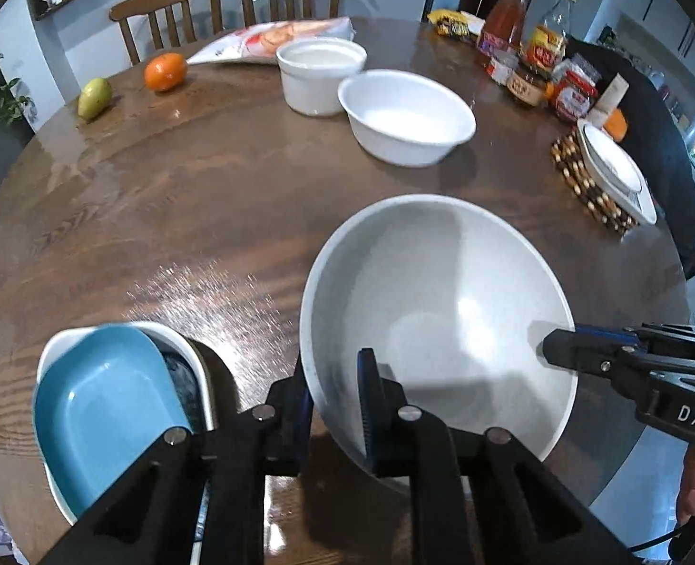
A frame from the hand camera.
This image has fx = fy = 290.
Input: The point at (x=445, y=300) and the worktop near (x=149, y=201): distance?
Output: 24.4 centimetres
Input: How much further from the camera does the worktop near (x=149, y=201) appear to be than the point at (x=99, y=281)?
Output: 3.3 centimetres
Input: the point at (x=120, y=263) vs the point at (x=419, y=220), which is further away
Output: the point at (x=120, y=263)
